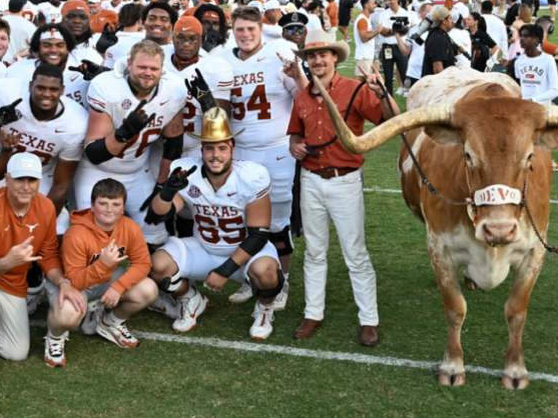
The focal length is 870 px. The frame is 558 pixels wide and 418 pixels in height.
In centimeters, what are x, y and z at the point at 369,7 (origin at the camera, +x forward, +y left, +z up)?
(1980, -204, 457)

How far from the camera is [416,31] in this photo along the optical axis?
14.4 meters

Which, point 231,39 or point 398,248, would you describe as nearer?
point 398,248

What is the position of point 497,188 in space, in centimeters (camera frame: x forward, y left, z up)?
(452, -112, 11)

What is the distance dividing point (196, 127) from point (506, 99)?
2.79 meters

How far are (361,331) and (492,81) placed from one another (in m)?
2.13

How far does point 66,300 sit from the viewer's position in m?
5.50

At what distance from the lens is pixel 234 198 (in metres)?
6.01

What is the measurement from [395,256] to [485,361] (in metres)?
2.24

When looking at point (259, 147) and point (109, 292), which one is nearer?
point (109, 292)

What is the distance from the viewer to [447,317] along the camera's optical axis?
5476 mm

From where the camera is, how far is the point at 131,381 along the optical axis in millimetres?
5345

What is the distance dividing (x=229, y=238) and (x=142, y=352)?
3.31ft

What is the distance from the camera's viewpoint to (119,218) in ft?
18.9

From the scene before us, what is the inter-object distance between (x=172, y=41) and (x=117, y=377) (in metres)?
3.02

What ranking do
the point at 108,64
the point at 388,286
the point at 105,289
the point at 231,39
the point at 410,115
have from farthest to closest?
the point at 231,39, the point at 108,64, the point at 388,286, the point at 105,289, the point at 410,115

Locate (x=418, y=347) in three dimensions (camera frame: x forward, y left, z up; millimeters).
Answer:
(5928, -934, -933)

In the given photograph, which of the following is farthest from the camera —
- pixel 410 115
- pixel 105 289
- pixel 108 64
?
pixel 108 64

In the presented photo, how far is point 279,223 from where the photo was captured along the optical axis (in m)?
6.73

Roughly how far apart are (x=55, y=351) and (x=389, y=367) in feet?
7.04

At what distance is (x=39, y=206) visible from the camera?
5470mm

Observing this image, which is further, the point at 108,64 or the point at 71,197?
the point at 108,64

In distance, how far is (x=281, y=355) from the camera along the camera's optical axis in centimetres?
577
